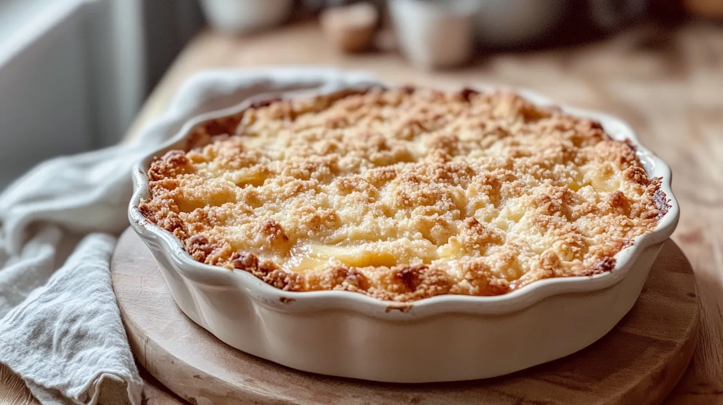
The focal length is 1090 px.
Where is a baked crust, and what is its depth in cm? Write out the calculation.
Pixel: (402, 192)
Edge pixels: (150, 189), (667, 199)
Span in the image = sqrt((667 - 150)**2 + (199 - 189)**2) = 517 px
Physical span ~ 27.4 cm
Depth = focal length * physical span / span in the image = 1090 * 27.4 / 517 = 57.8 cm
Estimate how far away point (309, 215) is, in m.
0.55
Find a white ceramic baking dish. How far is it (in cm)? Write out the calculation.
Pixel: (410, 324)
Edge pixels: (180, 307), (636, 299)
Span in the image = sqrt((636 - 180)**2 + (307 - 299)**2) = 456 px
Physical span ~ 21.0 cm
Depth = focal length * physical span / span in the image = 1090 * 21.0 / 456 = 50.2 cm
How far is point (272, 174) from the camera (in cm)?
60.4
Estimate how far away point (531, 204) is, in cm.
56.0
